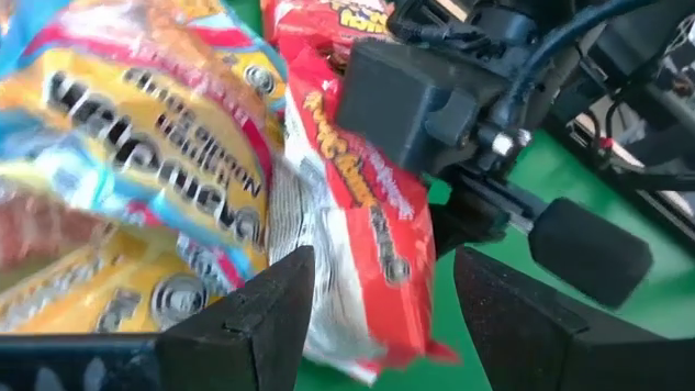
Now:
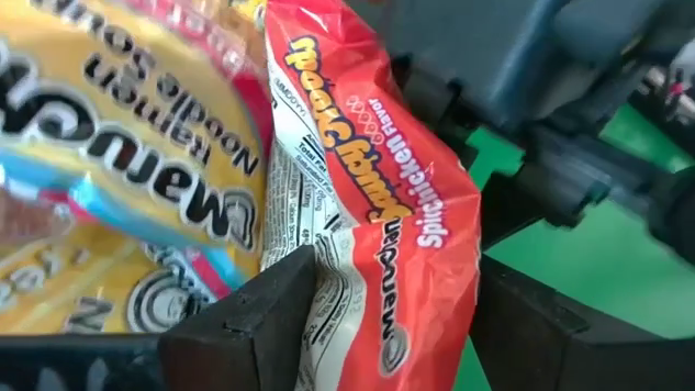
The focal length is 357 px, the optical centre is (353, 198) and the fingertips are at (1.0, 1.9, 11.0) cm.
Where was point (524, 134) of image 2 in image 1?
[444, 180]
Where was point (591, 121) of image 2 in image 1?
[484, 171]
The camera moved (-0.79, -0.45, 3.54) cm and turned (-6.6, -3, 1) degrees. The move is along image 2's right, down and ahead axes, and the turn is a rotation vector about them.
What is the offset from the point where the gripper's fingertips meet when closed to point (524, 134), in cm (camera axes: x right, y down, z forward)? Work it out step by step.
Match in image 1: (444, 180)
Lens distortion: small
Without the rotation = (444, 180) rotated by (6.6, 3, -1) degrees = (465, 136)
Shift in x = 465 − 524 = -59 px
Pixels from centre = 465 − 353 = 112 px
Depth = (focal length × move right − pixels from centre × move ahead) ÷ shift = (357 × (-0.79) − 112 × 3.54) ÷ (-59) = (-282.03 − 396.48) ÷ (-59) = -678.51 ÷ (-59) = 11.5 cm
Right of the camera = (x − centre x) × depth ÷ focal length = (524 − 353) × 11.5 ÷ 357 = 5.5 cm
Down from the camera = (y − centre y) × depth ÷ focal length = (134 − 198) × 11.5 ÷ 357 = -2.1 cm
From the fingertips = (right, down, depth) − fingertips = (5.5, -2.1, 11.5) − (1.0, 1.9, 11.0) = (4.5, -4.0, 0.5) cm
Between the fingers? no
